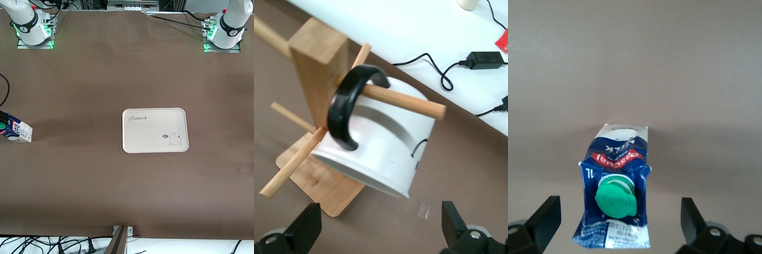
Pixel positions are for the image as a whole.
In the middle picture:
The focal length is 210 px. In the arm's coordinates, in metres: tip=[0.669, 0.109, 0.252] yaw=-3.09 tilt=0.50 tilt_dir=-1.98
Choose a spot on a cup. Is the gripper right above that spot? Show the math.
Cup: pixel (384, 153)
Spot straight below the gripper: (360, 206)
Offset right in the image: about -0.004 m
Offset up in the image: about 0.036 m
Image right, in the arm's axes = (cos(yaw), sin(yaw)) = (cos(-3.09), sin(-3.09)) = (-0.999, -0.052)
Image up, in the arm's axes = (-sin(yaw), cos(yaw)) = (0.052, -0.999)
Move = offset right * image right + offset up * image up = -0.004 * (-0.999, -0.052) + 0.036 * (0.052, -0.999) = (0.006, -0.036) m
New position = tip + move = (0.669, 0.109) + (0.006, -0.036) = (0.675, 0.073) m
Distance to move = sqrt(0.006^2 + (-0.036)^2) = 0.036 m
Lined up (within 0.02 m)? 0.036 >= 0.02, so no
